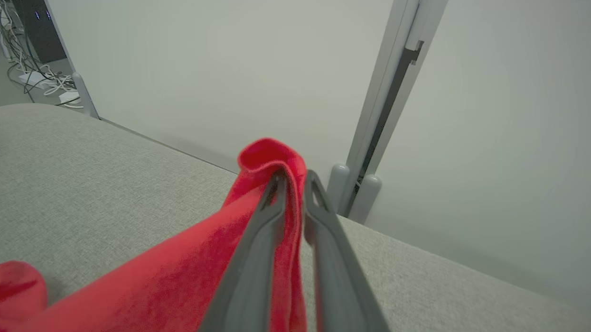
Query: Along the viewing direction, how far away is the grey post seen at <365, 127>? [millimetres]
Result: Its depth is about 436mm.
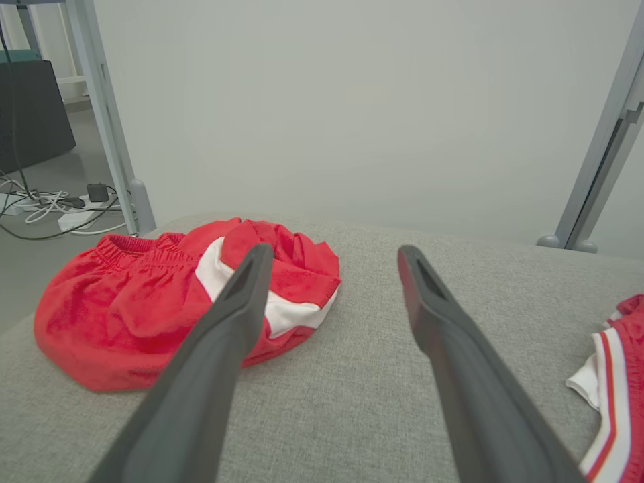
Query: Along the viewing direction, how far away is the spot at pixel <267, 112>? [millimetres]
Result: Its depth is about 660mm.
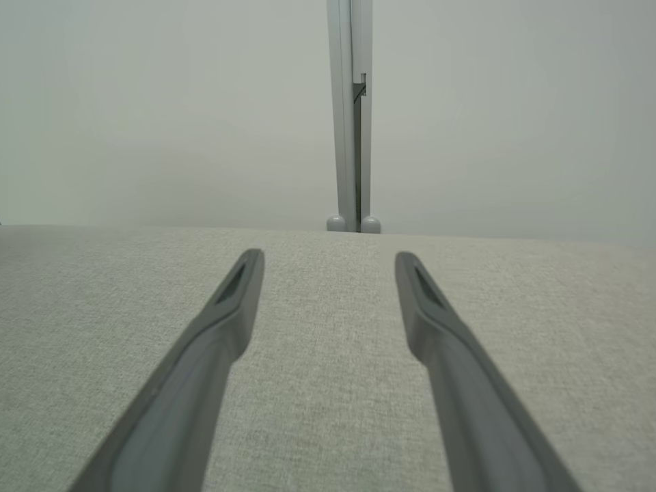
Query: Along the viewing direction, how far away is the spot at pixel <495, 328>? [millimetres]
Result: Its depth is about 225mm.
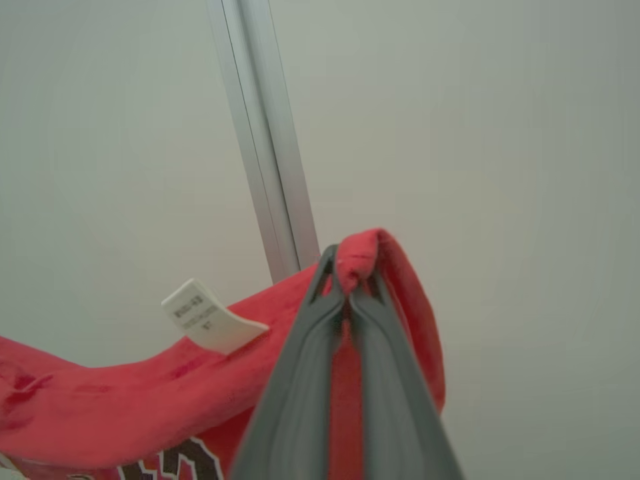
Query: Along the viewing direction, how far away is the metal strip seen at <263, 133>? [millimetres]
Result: Its depth is about 367mm.
